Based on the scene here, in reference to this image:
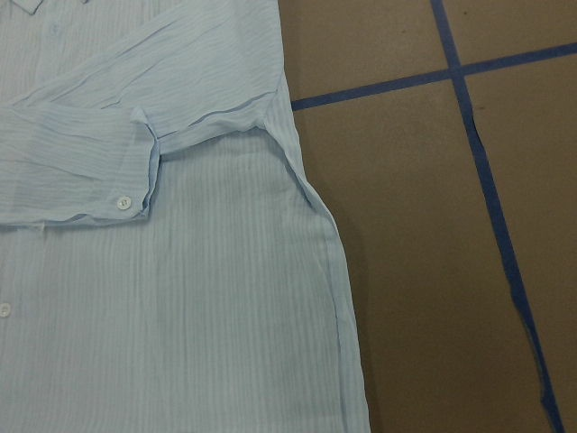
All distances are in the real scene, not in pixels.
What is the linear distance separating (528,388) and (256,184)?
0.243 metres

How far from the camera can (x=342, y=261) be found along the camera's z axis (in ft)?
1.023

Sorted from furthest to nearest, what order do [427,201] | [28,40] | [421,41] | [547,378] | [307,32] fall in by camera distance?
[28,40] > [307,32] > [421,41] > [427,201] > [547,378]

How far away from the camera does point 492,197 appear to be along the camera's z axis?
31.2 cm

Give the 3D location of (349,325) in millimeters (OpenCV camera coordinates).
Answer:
(43, 79, 300)

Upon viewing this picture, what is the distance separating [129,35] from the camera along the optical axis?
0.430m

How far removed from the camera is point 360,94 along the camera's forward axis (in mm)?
361

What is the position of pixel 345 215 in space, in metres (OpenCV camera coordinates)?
(0.044, 0.000, 0.330)

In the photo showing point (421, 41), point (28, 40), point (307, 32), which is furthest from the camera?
point (28, 40)

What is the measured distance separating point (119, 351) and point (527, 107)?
1.229ft

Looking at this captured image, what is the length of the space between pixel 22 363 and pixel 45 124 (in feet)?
0.725

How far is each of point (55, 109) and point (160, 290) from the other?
220 millimetres

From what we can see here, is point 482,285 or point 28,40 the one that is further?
point 28,40

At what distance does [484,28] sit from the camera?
35.7cm

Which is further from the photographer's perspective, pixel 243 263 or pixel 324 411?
pixel 243 263

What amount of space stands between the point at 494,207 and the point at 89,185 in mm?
339

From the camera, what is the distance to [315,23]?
15.46 inches

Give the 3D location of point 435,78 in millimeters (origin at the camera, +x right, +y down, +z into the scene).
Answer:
(123, -116, 352)

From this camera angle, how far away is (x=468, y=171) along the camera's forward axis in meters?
0.322

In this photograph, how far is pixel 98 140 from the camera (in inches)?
15.37

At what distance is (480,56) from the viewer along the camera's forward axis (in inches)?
13.78

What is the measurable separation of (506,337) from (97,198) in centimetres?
34.3

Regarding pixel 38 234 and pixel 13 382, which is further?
pixel 38 234
